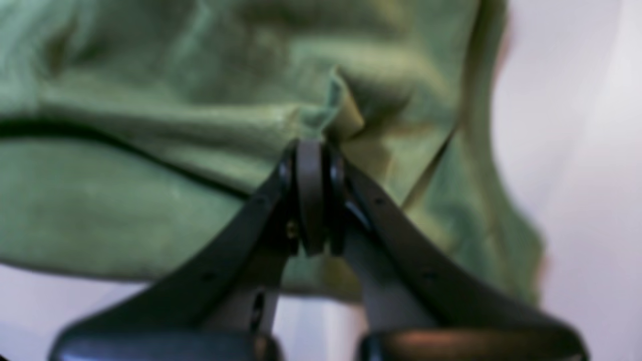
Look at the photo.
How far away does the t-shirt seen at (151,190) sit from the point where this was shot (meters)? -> 0.125m
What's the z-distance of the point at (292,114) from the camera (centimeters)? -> 11.8cm
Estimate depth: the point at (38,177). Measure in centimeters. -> 12.5cm
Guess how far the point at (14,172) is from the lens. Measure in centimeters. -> 12.5cm
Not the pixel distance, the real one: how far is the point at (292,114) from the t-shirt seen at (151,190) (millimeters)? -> 73mm
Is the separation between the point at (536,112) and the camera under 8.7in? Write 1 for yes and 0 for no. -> 1
